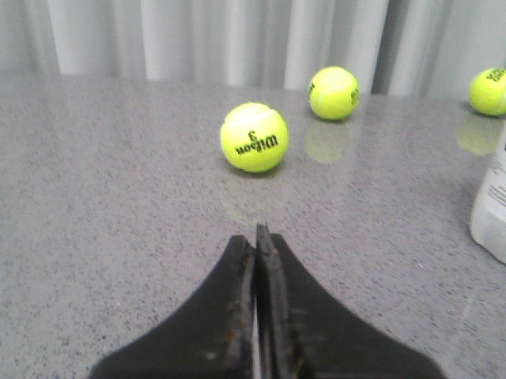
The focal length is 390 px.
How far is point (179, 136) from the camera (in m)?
0.457
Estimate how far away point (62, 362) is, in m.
0.208
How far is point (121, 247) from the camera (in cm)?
28.7
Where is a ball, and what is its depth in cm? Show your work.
Pixel: (254, 133)
Endpoints: (254, 103), (254, 172)
Size in the image = 172 - 103 = 69 px
True size ~ 6.7 cm
Distance from the camera = focal length * true size / size in the image = 390 * 6.7 / 69 = 37.9 cm
